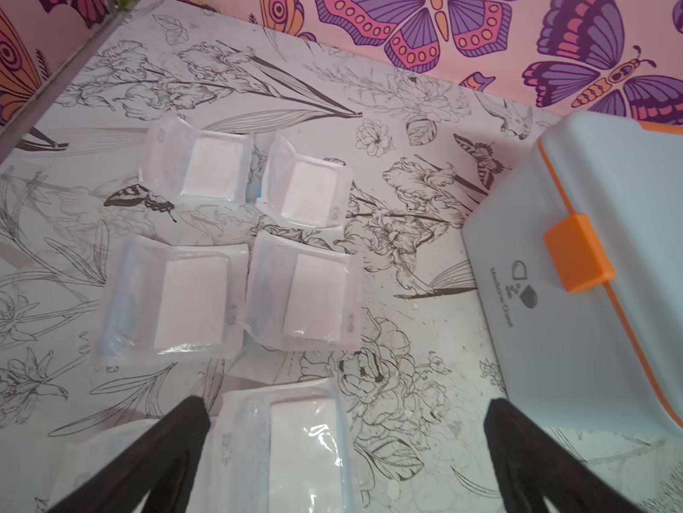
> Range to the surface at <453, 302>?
0.304 m
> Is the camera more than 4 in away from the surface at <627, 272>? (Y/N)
Y
